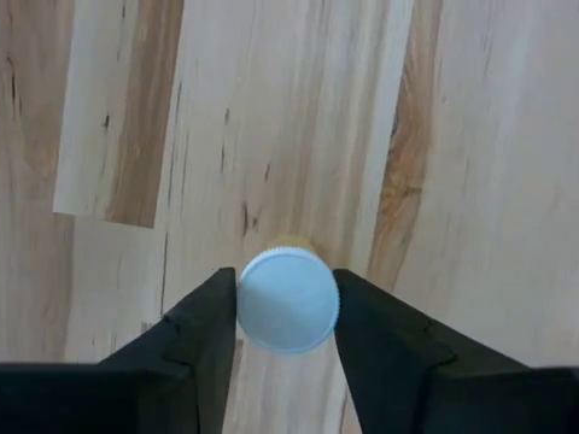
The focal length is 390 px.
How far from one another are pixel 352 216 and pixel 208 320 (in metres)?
0.093

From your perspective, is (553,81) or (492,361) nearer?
(492,361)

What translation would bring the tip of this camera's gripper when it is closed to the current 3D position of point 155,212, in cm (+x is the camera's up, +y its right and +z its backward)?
(2.2, -5.4, -4.2)

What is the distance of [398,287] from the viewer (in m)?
0.156

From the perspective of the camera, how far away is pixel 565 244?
15.6 cm

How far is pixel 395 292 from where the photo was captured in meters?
0.156

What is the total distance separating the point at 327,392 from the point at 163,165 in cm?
11.2

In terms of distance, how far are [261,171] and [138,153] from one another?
49 mm

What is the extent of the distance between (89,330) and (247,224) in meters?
0.079

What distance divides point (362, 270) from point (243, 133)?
71mm

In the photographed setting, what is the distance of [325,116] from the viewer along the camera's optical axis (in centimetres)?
15.1

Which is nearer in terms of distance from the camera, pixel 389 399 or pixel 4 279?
pixel 389 399

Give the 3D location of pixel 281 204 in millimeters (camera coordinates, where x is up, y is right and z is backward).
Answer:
(5, -3, -153)

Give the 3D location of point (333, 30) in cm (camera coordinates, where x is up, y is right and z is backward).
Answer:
(7.0, 1.6, -15.0)

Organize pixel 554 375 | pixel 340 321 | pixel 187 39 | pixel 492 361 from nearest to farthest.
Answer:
pixel 554 375 < pixel 492 361 < pixel 340 321 < pixel 187 39

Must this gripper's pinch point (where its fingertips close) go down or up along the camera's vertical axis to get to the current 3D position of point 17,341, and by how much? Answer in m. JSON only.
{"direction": "down", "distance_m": 0.033}

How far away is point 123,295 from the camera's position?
153 millimetres

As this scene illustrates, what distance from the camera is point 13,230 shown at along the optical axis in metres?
0.150

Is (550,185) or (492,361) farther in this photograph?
(550,185)

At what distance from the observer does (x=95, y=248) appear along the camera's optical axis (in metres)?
0.152

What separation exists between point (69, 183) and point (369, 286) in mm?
125

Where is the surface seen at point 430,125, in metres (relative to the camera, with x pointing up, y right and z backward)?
(0.034, 0.053, -0.153)

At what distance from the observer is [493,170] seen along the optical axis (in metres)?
0.154

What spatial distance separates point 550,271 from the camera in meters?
0.157

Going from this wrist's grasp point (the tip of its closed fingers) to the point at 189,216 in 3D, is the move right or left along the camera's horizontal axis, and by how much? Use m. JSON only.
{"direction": "left", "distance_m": 0.040}

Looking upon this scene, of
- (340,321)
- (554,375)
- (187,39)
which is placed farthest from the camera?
(187,39)

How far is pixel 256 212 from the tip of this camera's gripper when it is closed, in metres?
0.050
